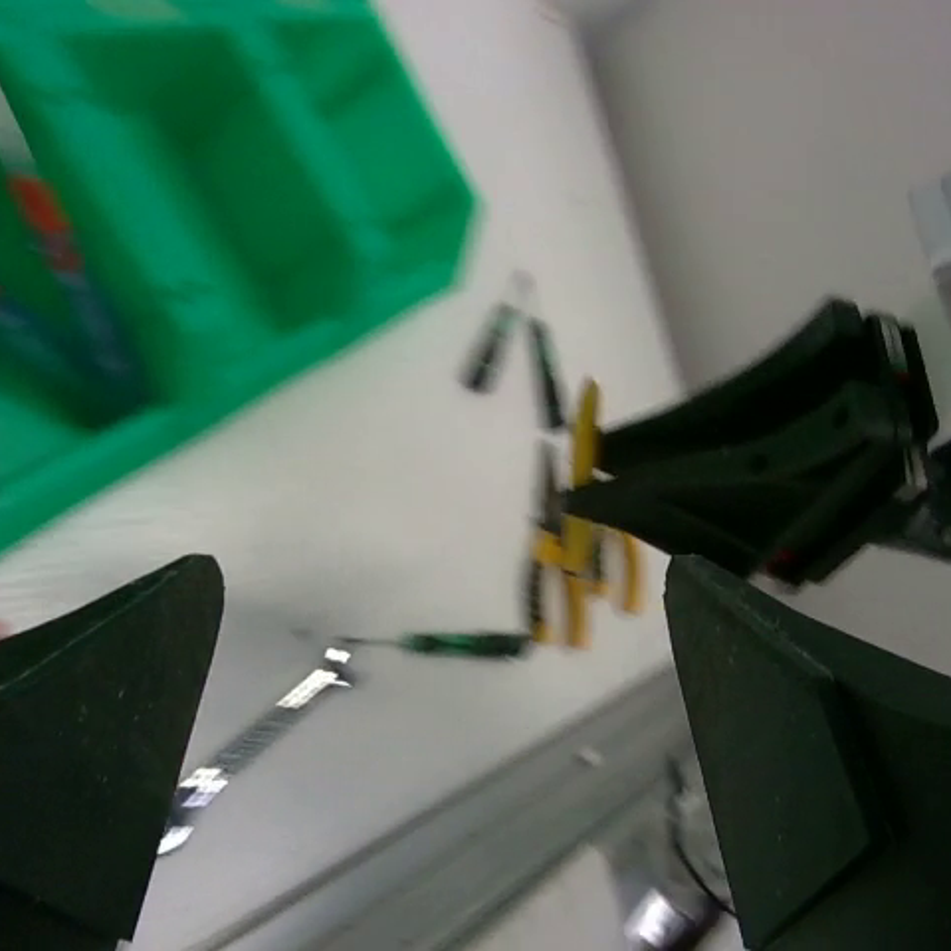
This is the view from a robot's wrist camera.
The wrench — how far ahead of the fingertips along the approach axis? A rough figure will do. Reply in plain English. Around 4cm forward.
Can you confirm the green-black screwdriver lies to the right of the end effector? yes
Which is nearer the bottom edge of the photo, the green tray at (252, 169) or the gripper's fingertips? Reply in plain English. The gripper's fingertips are nearer the bottom of the photo than the green tray at (252, 169).
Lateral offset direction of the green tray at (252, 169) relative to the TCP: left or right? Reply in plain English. The green tray? left.
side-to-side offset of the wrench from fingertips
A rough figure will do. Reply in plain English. From here, 12cm left.
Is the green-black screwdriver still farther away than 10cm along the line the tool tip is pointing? yes
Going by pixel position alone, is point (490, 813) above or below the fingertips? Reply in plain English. Point (490, 813) appears below the fingertips in the photo.
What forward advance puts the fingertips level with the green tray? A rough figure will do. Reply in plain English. I'd say 31cm.
